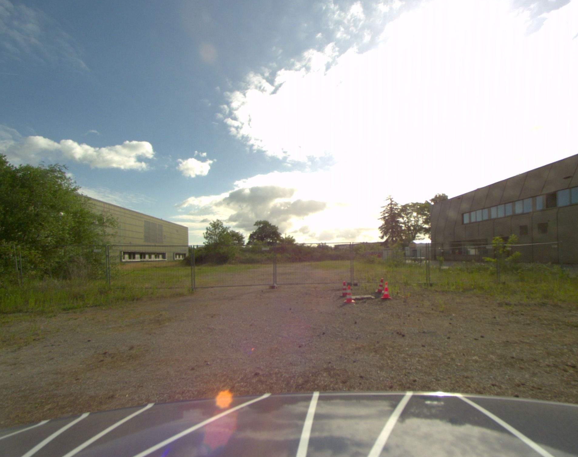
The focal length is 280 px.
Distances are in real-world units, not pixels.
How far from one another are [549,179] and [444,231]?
18.6m

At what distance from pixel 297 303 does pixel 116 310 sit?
18.6 ft

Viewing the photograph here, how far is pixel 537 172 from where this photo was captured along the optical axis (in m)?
26.9

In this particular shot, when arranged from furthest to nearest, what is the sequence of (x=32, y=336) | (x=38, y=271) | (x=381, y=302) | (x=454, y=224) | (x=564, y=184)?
(x=454, y=224) > (x=564, y=184) > (x=38, y=271) > (x=381, y=302) > (x=32, y=336)

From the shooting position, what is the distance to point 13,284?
41.1ft

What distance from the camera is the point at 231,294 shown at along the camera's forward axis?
11.6m

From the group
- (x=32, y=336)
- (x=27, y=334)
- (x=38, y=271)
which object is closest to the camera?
(x=32, y=336)

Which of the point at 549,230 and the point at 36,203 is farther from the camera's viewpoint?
the point at 549,230

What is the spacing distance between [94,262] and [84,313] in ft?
32.3

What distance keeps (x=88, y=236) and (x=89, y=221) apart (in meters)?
1.94

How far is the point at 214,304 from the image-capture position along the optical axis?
9.48 metres

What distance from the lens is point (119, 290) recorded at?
12.6 m

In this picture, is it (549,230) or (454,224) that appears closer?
(549,230)

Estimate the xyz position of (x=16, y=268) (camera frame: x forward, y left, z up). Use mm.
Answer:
(13907, 12326, -1946)

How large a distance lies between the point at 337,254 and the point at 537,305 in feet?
211

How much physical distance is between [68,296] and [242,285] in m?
6.74

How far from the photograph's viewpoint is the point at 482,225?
34574mm

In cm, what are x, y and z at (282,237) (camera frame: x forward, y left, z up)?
(7912, 131, -285)

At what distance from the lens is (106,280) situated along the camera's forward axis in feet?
49.1

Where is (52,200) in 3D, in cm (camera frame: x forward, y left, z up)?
(1501, 1142, 124)

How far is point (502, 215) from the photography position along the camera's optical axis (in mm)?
33199

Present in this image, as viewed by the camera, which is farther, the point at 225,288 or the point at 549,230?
the point at 549,230

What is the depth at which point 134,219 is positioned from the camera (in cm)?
5446
